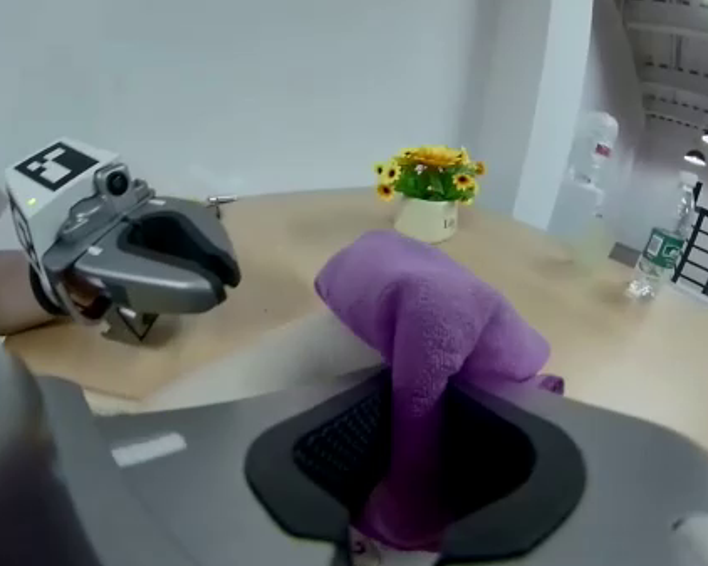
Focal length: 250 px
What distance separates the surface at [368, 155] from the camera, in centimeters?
roughly 76.4 centimeters

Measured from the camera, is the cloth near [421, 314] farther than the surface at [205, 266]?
no

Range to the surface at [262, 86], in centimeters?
roughly 54.0 centimeters

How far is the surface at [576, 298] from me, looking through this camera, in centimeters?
roughly 28.0 centimeters

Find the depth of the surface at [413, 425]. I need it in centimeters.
roughly 9.2 centimeters

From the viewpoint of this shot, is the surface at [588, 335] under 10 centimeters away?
no

